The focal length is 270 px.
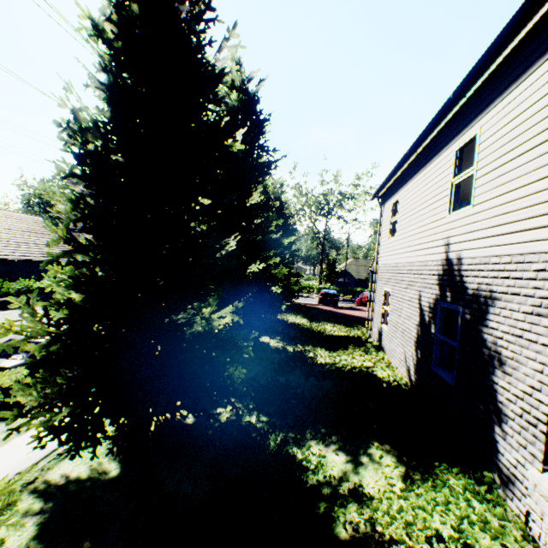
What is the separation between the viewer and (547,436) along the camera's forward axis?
3312 mm

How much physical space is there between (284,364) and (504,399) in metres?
7.09

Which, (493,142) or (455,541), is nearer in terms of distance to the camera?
(455,541)

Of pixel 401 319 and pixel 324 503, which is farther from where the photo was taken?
pixel 401 319

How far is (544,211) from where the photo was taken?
11.8 feet

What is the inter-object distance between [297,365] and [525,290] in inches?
289

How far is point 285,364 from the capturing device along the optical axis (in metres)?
10.2

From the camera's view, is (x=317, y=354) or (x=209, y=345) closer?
(x=209, y=345)

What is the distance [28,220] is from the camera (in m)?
27.0

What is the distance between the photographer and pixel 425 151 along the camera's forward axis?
26.0 ft

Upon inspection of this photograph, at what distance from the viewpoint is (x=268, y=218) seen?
17094 mm

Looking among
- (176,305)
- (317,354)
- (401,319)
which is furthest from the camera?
(317,354)

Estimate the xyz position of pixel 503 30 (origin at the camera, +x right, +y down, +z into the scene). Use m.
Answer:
(3.41, -3.62, 4.07)

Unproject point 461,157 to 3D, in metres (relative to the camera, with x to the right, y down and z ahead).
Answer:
(4.26, -2.64, 6.23)

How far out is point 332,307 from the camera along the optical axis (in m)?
21.4

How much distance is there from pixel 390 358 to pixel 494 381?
5.49m

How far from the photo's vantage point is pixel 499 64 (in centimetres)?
462

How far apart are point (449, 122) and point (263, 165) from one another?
6.47 m

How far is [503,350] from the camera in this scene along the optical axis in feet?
13.5

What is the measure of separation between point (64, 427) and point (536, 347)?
24.3 ft

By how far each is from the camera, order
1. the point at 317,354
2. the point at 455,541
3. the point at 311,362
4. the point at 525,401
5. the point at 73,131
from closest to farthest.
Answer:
the point at 455,541 → the point at 525,401 → the point at 73,131 → the point at 311,362 → the point at 317,354

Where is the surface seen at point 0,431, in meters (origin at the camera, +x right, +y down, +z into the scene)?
(-6.53, 3.77, 6.54)

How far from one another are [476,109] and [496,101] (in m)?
0.66
